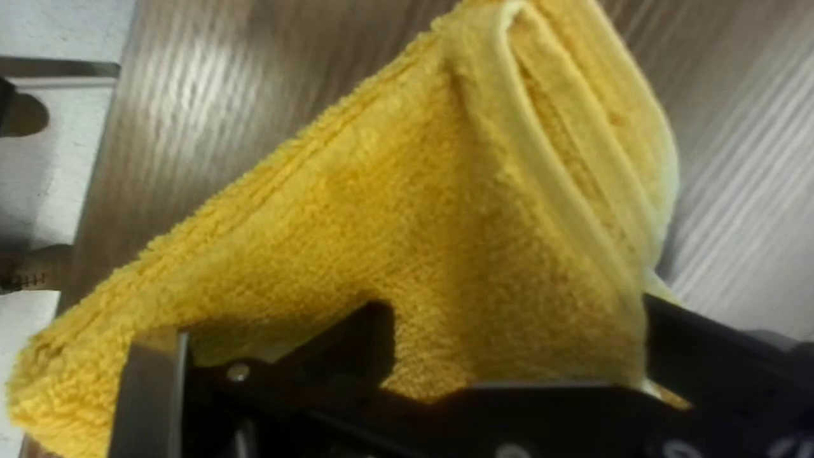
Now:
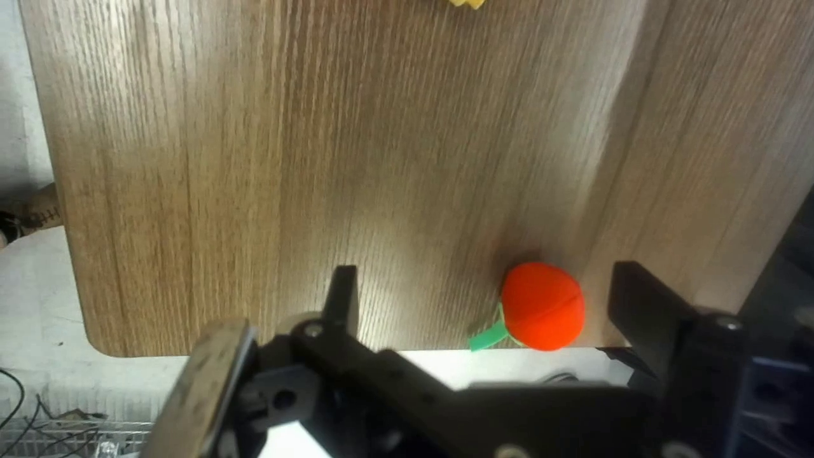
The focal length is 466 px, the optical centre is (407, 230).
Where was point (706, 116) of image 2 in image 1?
out of view
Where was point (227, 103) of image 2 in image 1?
out of view
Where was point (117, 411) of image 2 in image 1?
out of view
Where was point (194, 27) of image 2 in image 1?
hidden
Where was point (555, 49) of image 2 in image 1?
out of view
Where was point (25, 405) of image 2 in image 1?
out of view
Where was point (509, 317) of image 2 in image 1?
out of view
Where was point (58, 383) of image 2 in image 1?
out of view
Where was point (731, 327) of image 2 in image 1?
on the gripper
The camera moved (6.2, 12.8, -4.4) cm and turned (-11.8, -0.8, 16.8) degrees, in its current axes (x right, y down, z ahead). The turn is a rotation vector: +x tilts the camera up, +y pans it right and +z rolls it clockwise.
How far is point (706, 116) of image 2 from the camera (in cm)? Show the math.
Match in image 1: out of view, so can't triangulate
Depth by eye ≈ 27.2 cm
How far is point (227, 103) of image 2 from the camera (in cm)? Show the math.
Match in image 1: out of view, so can't triangulate
Depth by eye ≈ 22.0 cm
